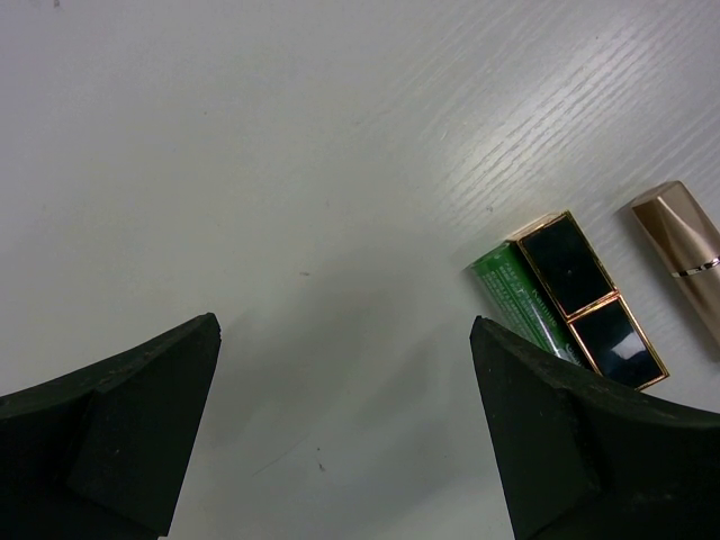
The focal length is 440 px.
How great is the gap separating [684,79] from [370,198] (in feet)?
0.441

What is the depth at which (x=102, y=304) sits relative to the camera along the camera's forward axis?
221mm

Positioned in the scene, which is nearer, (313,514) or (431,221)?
(431,221)

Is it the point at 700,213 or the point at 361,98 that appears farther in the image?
the point at 361,98

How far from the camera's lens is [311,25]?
194 mm

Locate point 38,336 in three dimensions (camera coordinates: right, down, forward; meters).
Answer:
(-0.170, 0.035, 0.228)

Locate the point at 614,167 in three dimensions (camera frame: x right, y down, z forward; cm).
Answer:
(10.4, -4.3, 18.1)

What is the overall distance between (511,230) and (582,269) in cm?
3.4

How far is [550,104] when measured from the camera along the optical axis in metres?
0.182

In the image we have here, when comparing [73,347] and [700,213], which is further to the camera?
[73,347]

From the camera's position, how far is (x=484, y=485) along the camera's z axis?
20.0cm

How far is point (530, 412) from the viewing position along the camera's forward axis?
3.92 inches

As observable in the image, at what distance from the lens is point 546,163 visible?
18.5cm

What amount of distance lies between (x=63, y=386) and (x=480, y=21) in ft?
0.634

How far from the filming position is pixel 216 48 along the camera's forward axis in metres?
0.201

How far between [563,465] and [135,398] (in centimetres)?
8.9

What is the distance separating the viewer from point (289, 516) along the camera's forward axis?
21.6 cm
